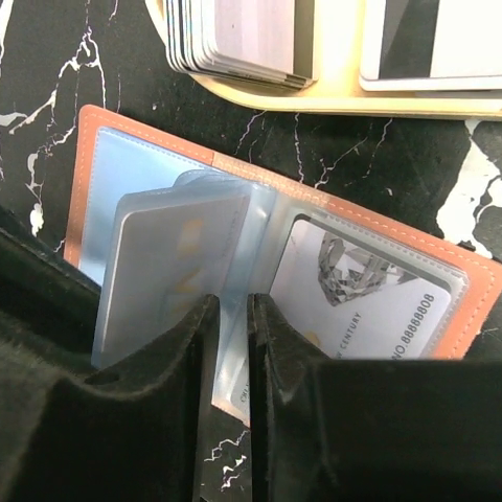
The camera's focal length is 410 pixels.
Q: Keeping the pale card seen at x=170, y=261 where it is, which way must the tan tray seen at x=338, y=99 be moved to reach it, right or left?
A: left
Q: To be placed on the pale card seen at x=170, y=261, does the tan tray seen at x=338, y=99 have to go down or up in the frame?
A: down
